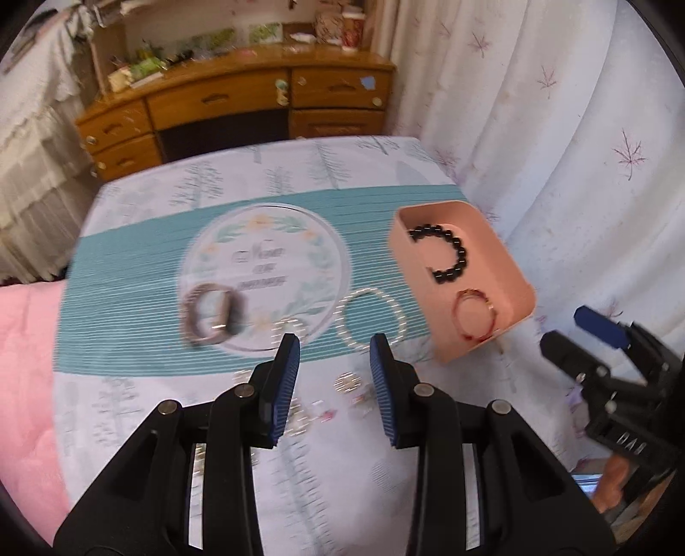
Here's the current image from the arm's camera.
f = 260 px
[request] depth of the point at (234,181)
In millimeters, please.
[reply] 368
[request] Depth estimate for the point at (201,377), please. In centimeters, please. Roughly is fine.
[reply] 22
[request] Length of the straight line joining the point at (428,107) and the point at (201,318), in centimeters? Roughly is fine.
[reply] 73
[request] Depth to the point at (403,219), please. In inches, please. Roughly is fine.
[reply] 12
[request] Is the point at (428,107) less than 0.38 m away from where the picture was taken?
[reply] No
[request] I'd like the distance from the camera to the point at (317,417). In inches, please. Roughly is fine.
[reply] 8
